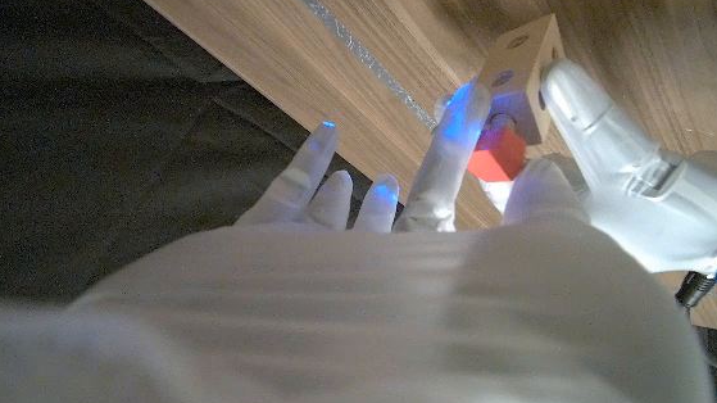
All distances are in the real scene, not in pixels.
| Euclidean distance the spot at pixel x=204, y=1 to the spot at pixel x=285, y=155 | 24.9 centimetres |
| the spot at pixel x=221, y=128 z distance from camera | 51.7 centimetres |
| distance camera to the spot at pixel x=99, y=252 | 42.0 centimetres |
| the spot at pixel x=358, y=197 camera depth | 66.8 centimetres |
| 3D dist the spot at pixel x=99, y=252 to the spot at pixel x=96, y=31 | 29.7 centimetres |
